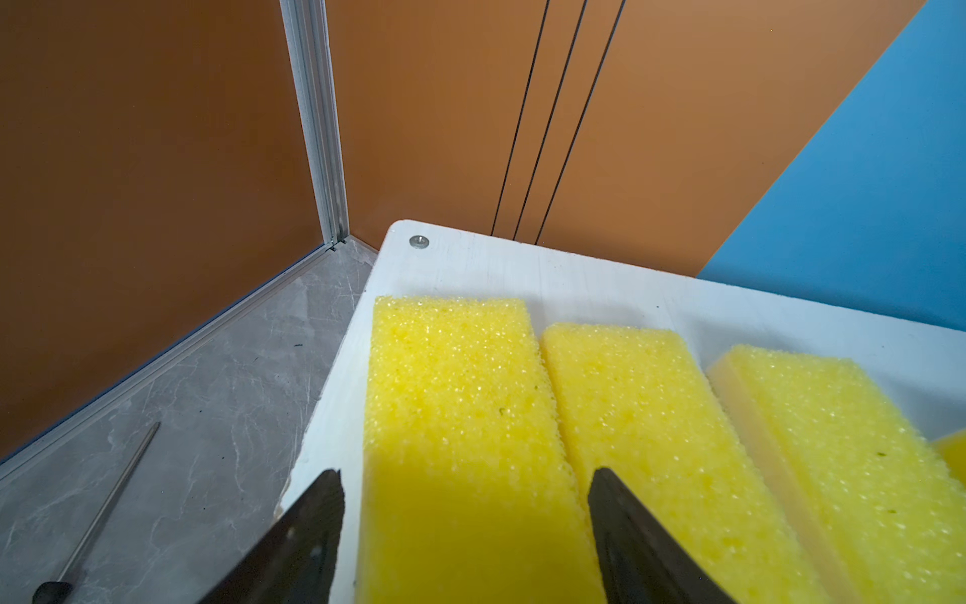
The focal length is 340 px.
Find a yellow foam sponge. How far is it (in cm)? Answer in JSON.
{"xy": [474, 529], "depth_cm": 9.4}
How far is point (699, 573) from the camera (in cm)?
6.1
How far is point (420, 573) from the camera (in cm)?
8.6
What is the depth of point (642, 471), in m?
0.115
